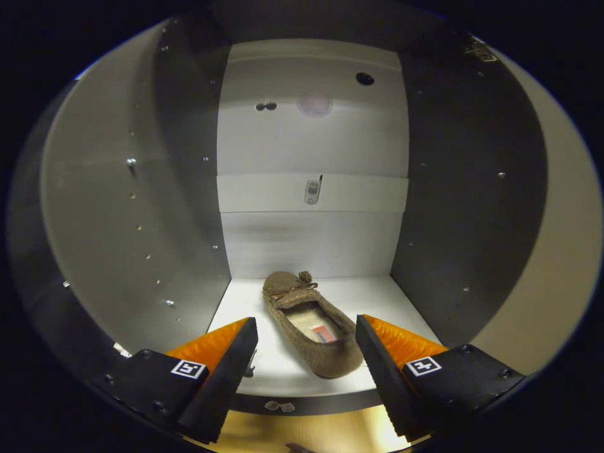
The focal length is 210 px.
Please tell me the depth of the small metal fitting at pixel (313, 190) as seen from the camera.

It's roughly 34.1 cm from the lens.

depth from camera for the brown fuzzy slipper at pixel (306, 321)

26.5 cm from the camera.

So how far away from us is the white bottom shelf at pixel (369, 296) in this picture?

Close to 33.5 cm.

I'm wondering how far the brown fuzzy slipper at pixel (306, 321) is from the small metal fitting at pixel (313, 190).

Estimated: 23.7 cm.

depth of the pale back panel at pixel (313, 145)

Estimated at 31.2 cm.

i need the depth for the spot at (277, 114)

29.0 cm from the camera.

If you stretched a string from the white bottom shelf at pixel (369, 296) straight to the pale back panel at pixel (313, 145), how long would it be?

Approximately 31.3 cm.

